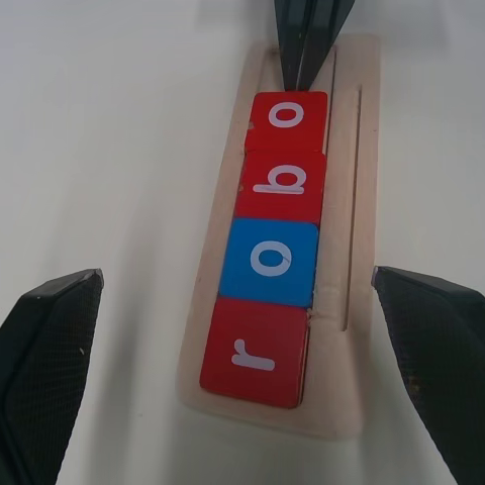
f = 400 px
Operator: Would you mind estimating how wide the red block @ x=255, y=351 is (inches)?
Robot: 1.1 in.
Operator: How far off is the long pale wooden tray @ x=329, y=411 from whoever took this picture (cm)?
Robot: 11.1 cm.
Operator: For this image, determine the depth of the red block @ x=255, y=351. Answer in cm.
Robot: 11.1 cm.
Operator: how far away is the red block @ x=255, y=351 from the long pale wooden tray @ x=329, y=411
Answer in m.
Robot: 0.027 m.
